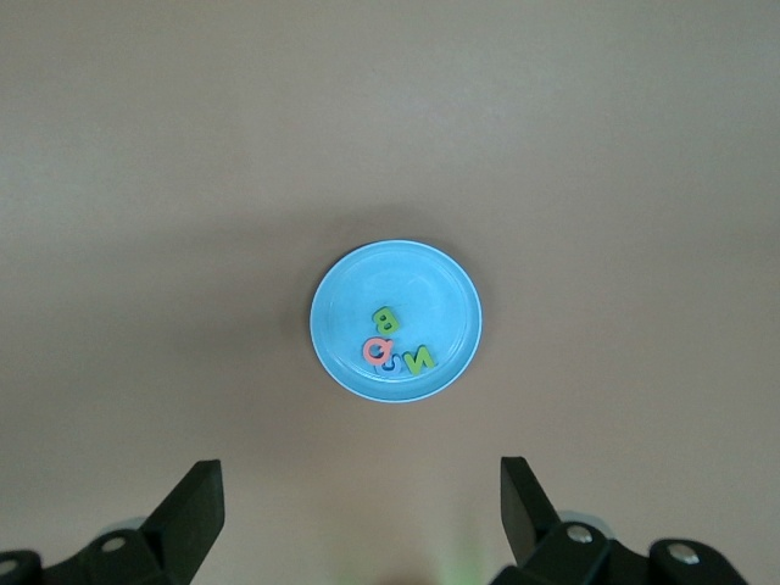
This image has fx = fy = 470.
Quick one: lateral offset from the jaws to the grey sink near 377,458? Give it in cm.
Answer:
I don't see a grey sink.
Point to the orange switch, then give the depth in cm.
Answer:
I'd need a view that shows the orange switch, and this one doesn't.
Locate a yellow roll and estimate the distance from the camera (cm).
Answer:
The camera can't see the yellow roll from here.
